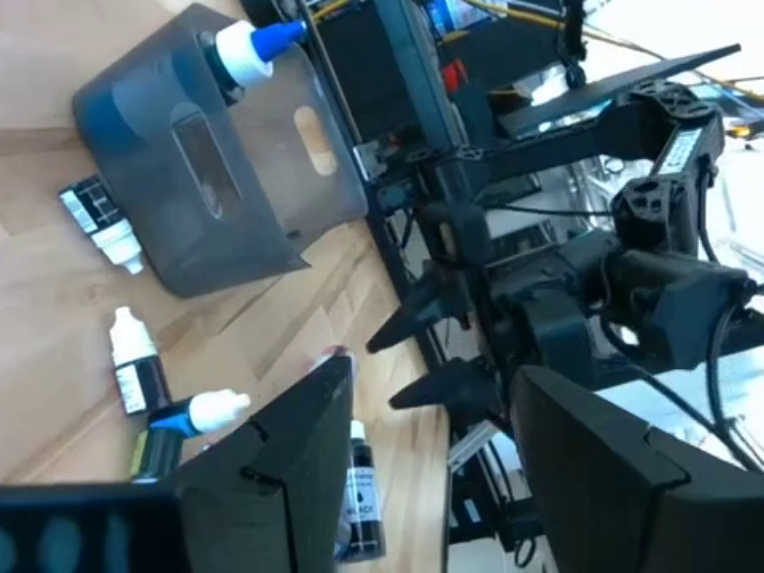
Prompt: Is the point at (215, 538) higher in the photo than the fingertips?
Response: no

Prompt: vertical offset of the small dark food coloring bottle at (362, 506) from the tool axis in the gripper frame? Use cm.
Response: down by 16.1

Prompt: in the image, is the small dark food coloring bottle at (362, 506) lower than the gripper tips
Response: yes

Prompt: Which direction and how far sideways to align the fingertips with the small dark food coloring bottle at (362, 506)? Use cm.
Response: left by 2.6

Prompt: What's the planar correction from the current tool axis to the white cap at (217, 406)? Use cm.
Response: left by 7.5 and down by 5.2

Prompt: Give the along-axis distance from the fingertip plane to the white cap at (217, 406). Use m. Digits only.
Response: 0.071

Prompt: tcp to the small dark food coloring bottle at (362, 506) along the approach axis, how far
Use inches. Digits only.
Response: 5.4

